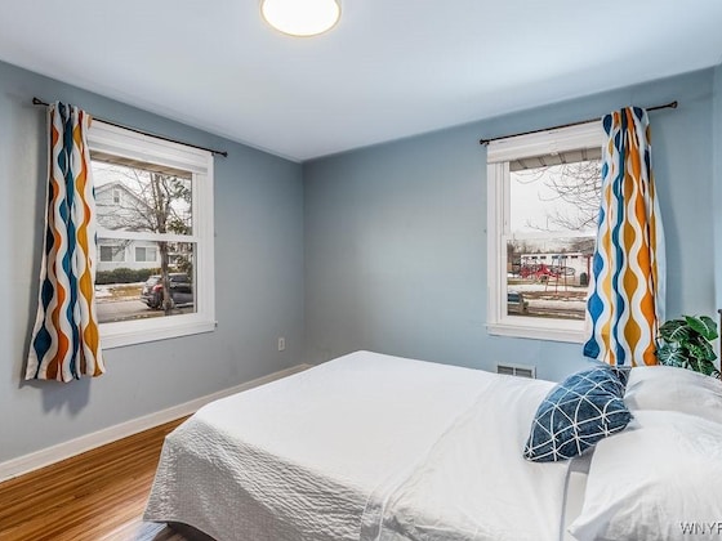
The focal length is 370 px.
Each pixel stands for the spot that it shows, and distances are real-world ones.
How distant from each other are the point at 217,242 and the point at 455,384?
7.51 feet

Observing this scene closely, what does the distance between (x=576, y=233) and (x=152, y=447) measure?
333 cm

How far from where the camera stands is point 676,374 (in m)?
1.44

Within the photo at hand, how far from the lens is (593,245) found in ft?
8.87

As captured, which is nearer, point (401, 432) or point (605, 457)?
point (605, 457)

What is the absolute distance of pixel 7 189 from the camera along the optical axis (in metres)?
1.99

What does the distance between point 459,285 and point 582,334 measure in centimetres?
92

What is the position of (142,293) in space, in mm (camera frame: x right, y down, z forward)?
(-1730, 178, 2786)

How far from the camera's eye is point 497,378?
2133mm

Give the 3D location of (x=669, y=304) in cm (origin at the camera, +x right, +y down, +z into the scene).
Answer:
(194, 22, 242)

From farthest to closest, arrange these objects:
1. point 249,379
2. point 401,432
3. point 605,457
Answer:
1. point 249,379
2. point 401,432
3. point 605,457

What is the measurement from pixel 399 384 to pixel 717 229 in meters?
2.04

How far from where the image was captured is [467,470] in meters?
1.19

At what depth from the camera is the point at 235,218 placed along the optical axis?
3.31 metres

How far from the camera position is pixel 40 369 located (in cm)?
206

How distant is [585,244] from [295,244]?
2.64m

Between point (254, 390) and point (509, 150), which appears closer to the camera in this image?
point (254, 390)

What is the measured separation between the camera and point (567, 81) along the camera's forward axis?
242 cm

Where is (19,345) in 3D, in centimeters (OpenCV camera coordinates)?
(-202, 45, 205)

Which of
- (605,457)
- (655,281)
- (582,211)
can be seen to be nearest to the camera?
(605,457)

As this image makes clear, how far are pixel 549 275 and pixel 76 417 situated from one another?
11.4 feet

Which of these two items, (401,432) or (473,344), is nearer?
(401,432)

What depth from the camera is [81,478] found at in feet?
6.58
